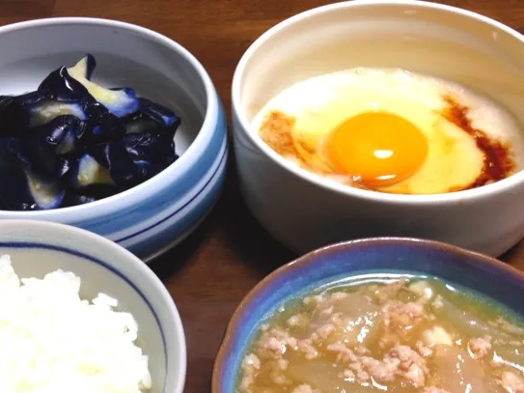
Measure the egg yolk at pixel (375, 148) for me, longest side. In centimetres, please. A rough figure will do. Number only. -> 4
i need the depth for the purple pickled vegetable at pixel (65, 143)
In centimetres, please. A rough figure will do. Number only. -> 36
